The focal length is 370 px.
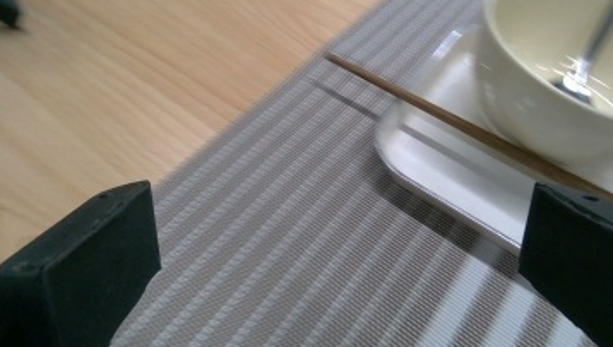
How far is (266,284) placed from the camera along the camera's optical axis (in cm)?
17.7

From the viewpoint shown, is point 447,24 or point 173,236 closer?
point 173,236

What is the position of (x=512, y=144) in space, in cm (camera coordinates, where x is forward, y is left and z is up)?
(19.4, -10.8, 1.5)

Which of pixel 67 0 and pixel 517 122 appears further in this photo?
pixel 67 0

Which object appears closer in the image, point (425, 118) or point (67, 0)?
point (425, 118)

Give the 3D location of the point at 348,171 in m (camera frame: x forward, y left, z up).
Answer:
(0.212, -0.024, 0.001)

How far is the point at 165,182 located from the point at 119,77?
0.095m

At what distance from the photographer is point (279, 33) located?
277 mm

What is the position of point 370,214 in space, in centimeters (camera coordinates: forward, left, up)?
(19.8, -3.4, -2.2)

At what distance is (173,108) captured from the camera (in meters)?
0.235

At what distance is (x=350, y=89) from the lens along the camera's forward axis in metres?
0.247

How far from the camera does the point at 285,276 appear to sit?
17.9 centimetres

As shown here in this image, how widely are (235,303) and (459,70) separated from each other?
207 mm

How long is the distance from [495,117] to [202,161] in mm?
162

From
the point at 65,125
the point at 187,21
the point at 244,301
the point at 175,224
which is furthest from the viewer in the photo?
the point at 187,21

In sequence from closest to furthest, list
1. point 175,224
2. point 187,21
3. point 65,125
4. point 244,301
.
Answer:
point 244,301
point 175,224
point 65,125
point 187,21

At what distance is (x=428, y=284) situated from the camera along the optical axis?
0.586ft

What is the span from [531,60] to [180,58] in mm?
234

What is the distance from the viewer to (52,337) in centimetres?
5.6

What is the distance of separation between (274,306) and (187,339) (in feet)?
0.132

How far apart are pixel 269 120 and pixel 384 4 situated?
15.1 cm

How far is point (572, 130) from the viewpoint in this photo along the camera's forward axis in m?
0.164

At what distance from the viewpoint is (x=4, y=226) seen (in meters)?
0.190
